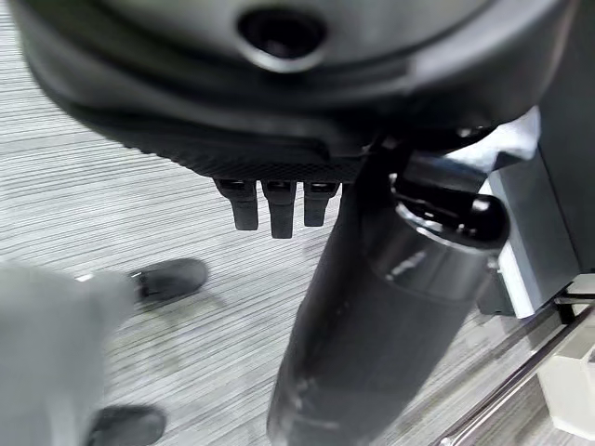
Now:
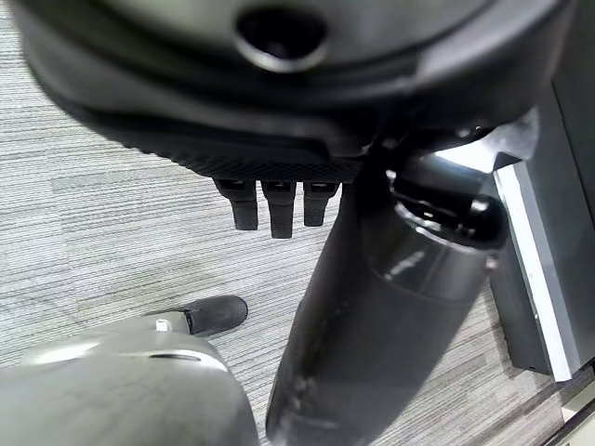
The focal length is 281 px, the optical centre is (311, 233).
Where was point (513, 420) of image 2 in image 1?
[485, 364]
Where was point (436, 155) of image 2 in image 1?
moved
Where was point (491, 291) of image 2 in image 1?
hidden
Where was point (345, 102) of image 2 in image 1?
on the gripper
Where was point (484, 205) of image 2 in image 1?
on the gripper
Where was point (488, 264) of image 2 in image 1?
on the gripper
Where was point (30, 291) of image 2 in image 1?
out of view
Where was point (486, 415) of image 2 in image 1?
[459, 361]
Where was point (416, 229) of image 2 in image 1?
moved
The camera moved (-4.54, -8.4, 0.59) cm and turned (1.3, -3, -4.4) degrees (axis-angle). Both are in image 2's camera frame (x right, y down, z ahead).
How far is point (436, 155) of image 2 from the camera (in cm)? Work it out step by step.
In image 1: it moved, so can't triangulate
Estimated depth ≈ 7.4 cm
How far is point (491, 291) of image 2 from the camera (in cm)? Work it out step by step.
In image 1: hidden, so can't triangulate
Estimated depth ≈ 82.7 cm
